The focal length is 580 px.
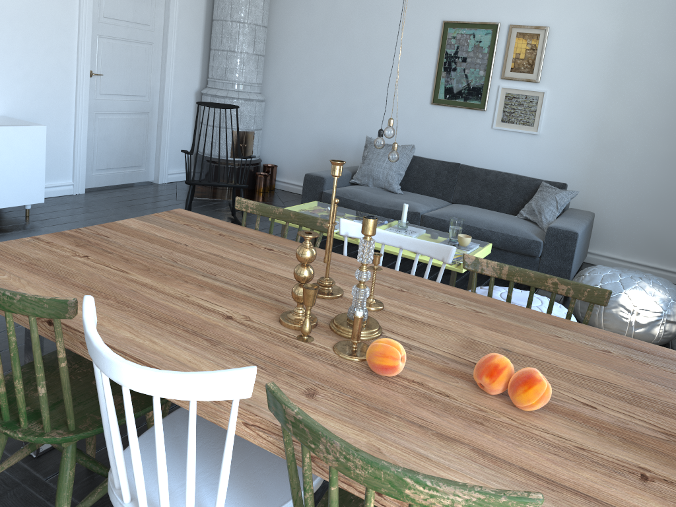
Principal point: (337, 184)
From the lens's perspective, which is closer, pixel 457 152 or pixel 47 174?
pixel 47 174

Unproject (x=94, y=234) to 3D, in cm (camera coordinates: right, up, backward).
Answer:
(-87, -18, -207)

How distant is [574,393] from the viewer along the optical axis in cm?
133

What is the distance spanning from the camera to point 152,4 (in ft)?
19.4

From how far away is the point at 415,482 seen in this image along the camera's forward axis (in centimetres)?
83

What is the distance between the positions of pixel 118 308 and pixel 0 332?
65.9 inches

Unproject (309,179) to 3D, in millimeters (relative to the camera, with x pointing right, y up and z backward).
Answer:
(-254, 45, -5256)

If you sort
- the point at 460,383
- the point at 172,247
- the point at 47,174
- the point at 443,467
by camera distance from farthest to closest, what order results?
the point at 47,174
the point at 172,247
the point at 460,383
the point at 443,467

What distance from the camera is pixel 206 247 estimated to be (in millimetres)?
2061

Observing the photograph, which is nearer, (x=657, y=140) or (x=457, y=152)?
(x=657, y=140)

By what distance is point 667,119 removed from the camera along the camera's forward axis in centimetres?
482

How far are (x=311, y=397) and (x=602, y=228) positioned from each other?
4638mm

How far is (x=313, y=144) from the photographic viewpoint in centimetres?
657

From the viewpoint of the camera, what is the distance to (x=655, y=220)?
4.94 m

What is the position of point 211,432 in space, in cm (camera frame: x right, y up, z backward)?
(-32, -63, -147)

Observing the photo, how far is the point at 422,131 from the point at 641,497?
504cm

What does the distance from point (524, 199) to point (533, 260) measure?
0.83 metres

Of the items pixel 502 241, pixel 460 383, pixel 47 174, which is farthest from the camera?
pixel 47 174

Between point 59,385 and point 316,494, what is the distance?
0.90 meters

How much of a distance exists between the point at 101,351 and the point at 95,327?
0.09 metres

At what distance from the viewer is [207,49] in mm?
6633

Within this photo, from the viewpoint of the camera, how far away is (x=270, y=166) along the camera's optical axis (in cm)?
666
